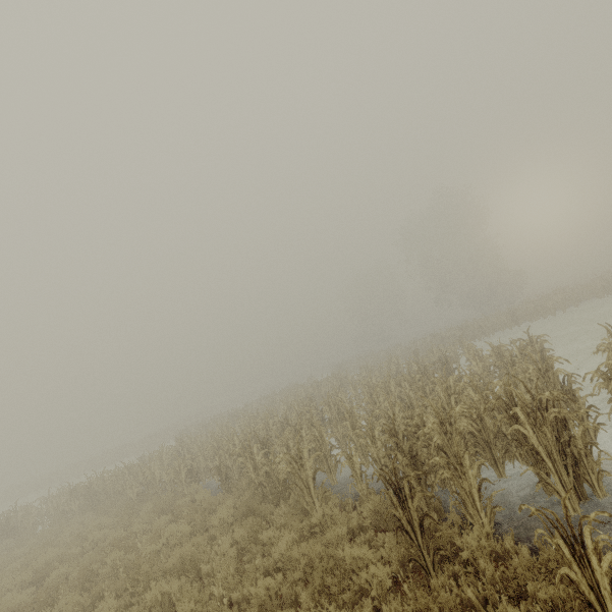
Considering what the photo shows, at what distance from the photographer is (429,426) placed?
20.1 feet

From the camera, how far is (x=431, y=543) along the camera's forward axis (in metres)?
4.54

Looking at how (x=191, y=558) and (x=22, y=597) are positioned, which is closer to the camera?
(x=191, y=558)

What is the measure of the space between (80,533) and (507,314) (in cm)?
3104

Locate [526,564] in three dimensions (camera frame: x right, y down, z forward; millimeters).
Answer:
(2604, 3044, 3844)

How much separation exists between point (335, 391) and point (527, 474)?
12.0m

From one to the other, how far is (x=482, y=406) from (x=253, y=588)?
5562mm

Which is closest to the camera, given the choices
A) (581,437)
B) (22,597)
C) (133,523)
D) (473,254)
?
(581,437)

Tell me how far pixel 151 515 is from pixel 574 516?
12271mm

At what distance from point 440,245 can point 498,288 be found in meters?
10.2

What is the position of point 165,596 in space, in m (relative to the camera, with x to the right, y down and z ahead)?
(-2.63, 5.45, 6.20)

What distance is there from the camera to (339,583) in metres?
4.97

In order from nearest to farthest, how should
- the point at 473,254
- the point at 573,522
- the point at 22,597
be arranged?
the point at 573,522
the point at 22,597
the point at 473,254

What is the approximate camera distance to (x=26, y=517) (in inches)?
664

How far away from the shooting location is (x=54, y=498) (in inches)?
717

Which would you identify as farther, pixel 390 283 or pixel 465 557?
pixel 390 283

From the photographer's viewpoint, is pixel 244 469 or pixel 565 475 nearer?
pixel 565 475

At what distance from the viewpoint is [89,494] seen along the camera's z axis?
55.3ft

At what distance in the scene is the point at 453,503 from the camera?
18.5ft
